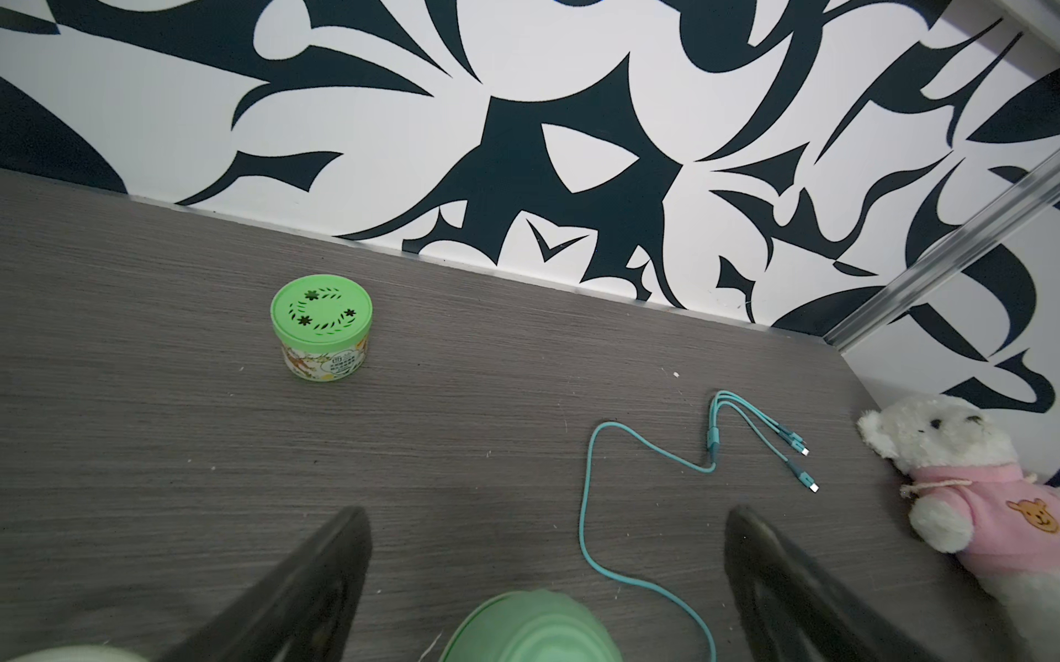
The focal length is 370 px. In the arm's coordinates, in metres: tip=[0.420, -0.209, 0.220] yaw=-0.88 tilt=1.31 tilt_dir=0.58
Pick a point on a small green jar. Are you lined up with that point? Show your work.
Small green jar: pixel (322, 307)
Spot straight below the gripper: (423, 648)
Offset right in the image ≈ -0.126 m
Offset up in the image ≈ 0.180 m
Image right, in the arm's axes = (cos(yaw), sin(yaw)) = (cos(-0.88), sin(-0.88)) = (0.637, -0.771)
Image up, in the arm's axes = (-sin(yaw), cos(yaw)) = (0.771, 0.637)
Move = offset right × image right + offset up × image up = -0.126 × (0.637, -0.771) + 0.180 × (0.771, 0.637) = (0.059, 0.212) m
New position = tip + move = (0.420, -0.209) + (0.059, 0.212) = (0.479, 0.003) m
Length of the move = √(0.059² + 0.212²) = 0.220 m
Lined up (within 0.02 m)? 0.220 ≥ 0.02, so no
